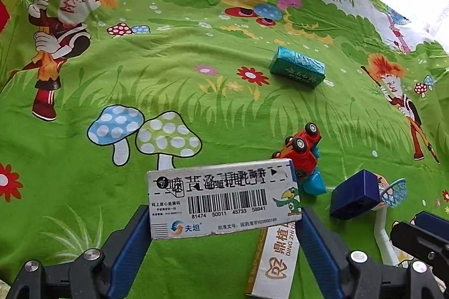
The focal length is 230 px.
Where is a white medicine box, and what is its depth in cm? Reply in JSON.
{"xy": [223, 201], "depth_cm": 10.5}
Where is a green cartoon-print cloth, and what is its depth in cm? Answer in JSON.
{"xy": [138, 67], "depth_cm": 24.2}
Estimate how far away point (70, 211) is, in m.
0.139
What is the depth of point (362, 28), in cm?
41.8
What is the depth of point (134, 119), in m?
0.200
